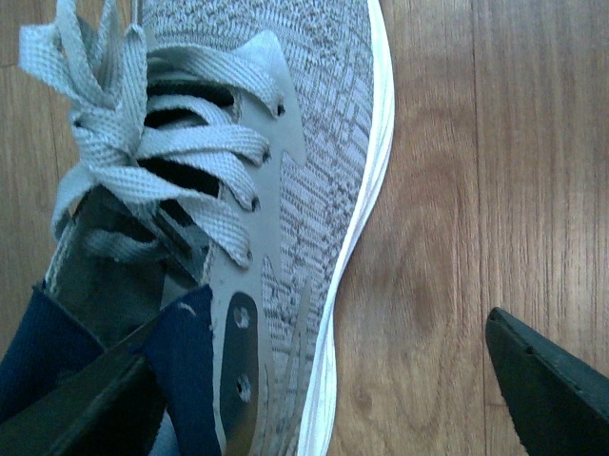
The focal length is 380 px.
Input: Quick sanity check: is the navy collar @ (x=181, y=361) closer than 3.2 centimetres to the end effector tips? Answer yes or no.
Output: No
